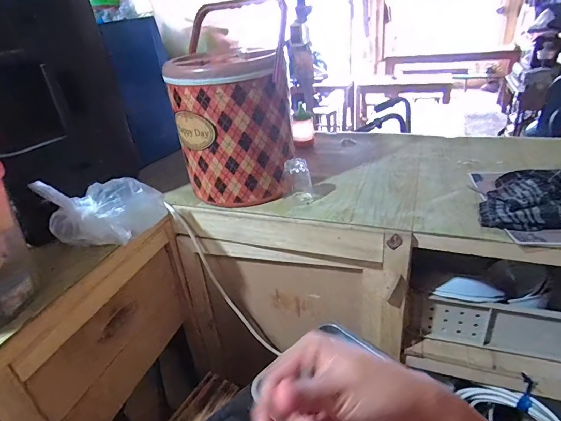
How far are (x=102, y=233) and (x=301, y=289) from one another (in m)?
0.48

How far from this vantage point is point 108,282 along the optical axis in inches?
31.17

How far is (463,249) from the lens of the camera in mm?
735

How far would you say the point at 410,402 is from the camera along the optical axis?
0.27 m

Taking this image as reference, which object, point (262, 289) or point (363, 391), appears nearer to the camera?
point (363, 391)

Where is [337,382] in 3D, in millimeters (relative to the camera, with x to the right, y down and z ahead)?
(39, 119, 258)

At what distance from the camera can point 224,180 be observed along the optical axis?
2.807 feet

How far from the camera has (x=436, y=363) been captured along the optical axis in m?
0.90

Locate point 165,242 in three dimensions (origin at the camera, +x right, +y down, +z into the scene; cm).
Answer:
(-29.3, 8.1, 95.4)

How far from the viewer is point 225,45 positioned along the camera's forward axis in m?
1.04

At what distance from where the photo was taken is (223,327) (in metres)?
1.11

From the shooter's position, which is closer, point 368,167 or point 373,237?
point 373,237

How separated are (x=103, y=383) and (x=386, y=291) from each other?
0.65 metres

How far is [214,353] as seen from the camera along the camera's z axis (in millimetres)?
1135

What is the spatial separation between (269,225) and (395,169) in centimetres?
40.5

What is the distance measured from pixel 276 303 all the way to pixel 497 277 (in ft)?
1.95

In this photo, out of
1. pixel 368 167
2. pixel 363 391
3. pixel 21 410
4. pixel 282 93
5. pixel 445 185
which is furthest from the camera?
pixel 368 167

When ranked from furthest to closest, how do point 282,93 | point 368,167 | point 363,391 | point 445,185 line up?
point 368,167 > point 445,185 > point 282,93 > point 363,391

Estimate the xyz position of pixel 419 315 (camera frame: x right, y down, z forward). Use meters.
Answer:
(0.337, 0.254, 0.911)

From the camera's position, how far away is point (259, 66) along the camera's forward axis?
2.541 ft

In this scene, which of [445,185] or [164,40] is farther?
[164,40]

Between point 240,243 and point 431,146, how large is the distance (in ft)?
2.13

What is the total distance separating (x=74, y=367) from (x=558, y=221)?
0.97 meters
